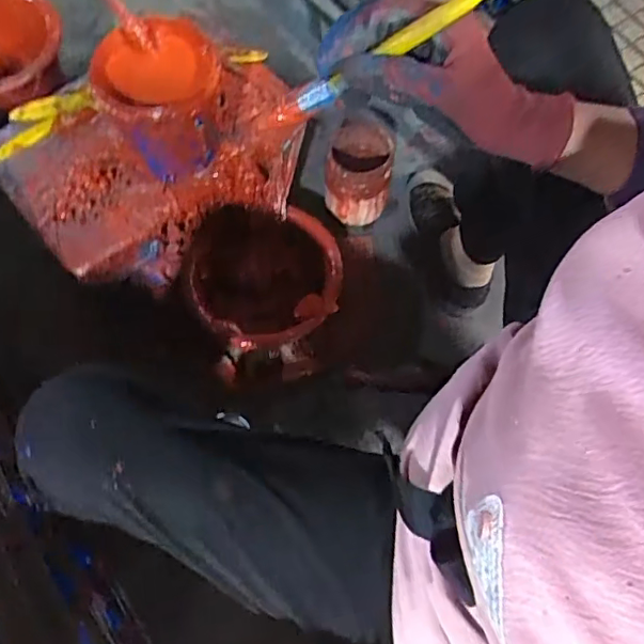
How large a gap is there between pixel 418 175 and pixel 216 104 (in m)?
0.39

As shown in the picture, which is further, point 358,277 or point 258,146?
point 358,277

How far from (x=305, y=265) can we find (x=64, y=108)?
387 mm

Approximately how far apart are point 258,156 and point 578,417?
27.09 inches

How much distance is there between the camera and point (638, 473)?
22.3 centimetres

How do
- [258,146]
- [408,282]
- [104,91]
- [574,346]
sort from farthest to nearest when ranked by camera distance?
[408,282] > [258,146] > [104,91] > [574,346]

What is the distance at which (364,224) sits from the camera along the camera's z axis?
104.1cm

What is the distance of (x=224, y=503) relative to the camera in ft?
1.34

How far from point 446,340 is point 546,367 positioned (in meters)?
0.62

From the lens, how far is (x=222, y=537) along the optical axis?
0.41m

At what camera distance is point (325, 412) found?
2.911 feet

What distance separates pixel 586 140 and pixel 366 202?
1.853 ft

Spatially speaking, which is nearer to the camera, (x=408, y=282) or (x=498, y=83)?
(x=498, y=83)

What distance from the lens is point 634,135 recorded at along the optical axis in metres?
0.44

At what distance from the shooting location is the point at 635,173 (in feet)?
1.45

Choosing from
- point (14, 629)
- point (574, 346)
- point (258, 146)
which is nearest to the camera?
point (574, 346)

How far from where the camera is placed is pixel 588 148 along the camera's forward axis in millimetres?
440

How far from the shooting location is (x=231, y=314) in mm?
907

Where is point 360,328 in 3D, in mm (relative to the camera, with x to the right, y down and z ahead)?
(58, 11, 940)

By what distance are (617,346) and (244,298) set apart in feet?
2.29

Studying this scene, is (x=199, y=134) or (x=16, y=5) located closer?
(x=199, y=134)

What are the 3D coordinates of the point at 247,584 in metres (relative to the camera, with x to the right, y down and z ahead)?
(-0.053, 0.185, 0.416)

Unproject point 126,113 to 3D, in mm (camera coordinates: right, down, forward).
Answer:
(-224, -236, 703)
